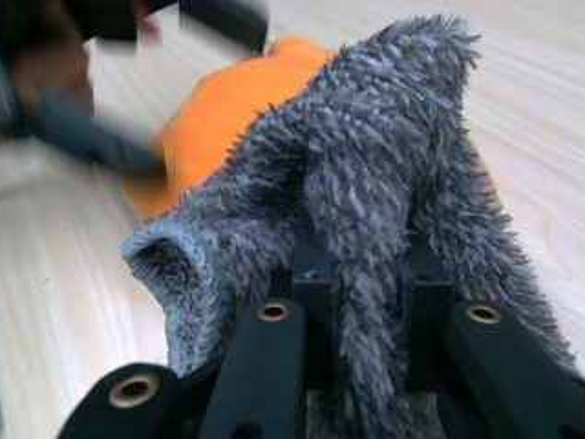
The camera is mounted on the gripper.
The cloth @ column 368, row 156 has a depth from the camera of 8.0 centimetres.
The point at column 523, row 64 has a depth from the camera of 27.4 centimetres.
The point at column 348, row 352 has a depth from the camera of 7.3 centimetres.
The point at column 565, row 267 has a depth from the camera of 17.1 centimetres.
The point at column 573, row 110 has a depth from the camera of 23.4 centimetres.
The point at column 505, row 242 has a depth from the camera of 9.3 centimetres.
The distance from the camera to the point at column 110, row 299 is 21.1 centimetres.
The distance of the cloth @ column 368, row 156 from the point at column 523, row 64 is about 26.5 centimetres.
